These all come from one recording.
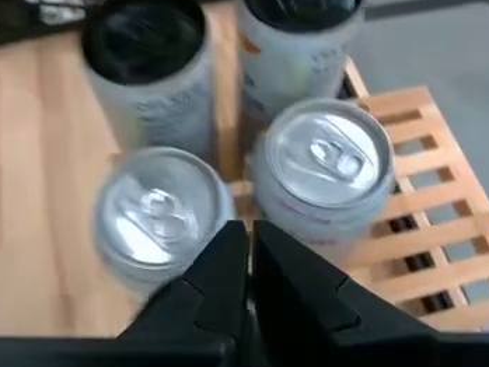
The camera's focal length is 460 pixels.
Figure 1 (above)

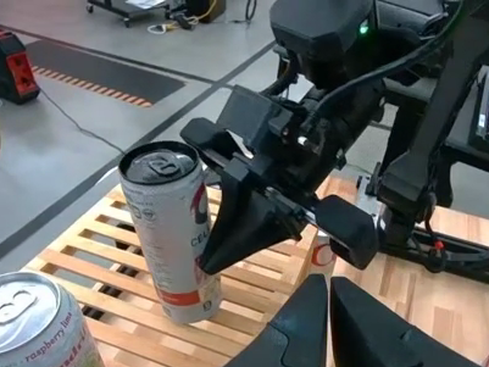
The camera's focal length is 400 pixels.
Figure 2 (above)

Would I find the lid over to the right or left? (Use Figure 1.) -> right
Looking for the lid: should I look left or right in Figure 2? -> left
